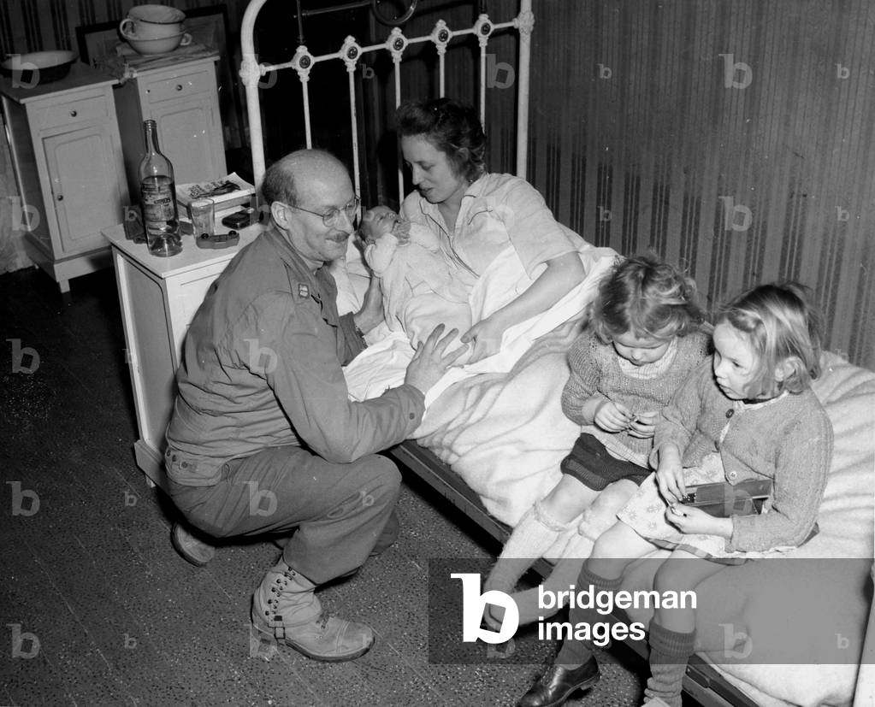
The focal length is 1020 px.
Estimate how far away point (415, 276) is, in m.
2.648
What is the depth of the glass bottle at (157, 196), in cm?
269.9
